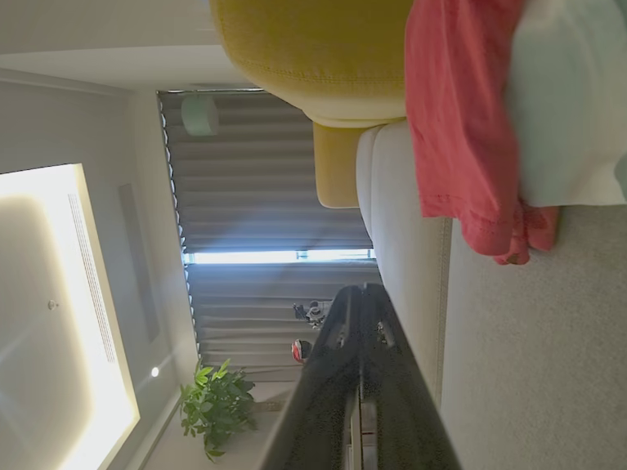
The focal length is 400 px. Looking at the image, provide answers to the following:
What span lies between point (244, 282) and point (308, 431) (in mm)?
4236

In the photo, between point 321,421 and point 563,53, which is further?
point 563,53

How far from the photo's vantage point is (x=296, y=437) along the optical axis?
0.063 meters

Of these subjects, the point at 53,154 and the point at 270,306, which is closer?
the point at 53,154

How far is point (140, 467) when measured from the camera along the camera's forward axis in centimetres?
338.8

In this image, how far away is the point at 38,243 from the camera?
110.28 inches

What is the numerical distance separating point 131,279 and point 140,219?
1.938 feet

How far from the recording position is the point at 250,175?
3.956 metres

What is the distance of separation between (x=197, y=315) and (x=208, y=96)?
2.208 metres

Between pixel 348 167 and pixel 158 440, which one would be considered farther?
pixel 158 440

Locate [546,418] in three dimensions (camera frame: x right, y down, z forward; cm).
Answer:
(13.3, 10.5, 21.0)

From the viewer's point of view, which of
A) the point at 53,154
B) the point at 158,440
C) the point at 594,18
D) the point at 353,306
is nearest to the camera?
the point at 353,306

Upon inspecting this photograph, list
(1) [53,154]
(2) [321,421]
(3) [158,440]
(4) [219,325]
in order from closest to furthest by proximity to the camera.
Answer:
(2) [321,421]
(1) [53,154]
(3) [158,440]
(4) [219,325]

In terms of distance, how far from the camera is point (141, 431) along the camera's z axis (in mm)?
3766

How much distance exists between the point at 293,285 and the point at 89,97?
232.8 cm

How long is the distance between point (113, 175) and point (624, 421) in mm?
3948

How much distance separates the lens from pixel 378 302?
93 millimetres

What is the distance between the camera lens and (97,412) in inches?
129.33

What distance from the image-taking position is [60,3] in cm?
184.1

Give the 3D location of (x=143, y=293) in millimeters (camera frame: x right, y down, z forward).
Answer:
(-1626, 574, 4036)

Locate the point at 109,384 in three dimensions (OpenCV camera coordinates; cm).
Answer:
(-168.9, 125.0, 344.3)

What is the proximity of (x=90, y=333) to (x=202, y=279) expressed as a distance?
119.4cm

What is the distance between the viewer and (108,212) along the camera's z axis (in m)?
3.521
